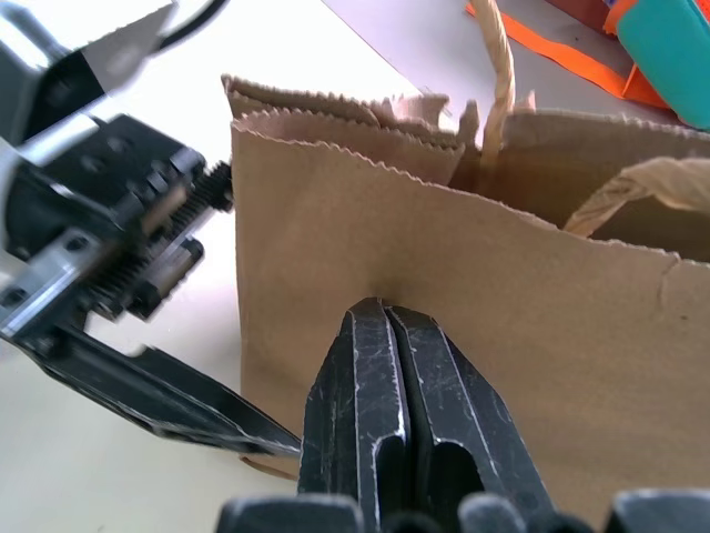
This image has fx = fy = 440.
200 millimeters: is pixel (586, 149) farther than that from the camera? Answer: no
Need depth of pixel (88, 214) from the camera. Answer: 123 millimeters
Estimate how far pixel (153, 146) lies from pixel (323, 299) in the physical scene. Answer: 79 millimeters
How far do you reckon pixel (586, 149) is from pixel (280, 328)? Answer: 85 millimeters
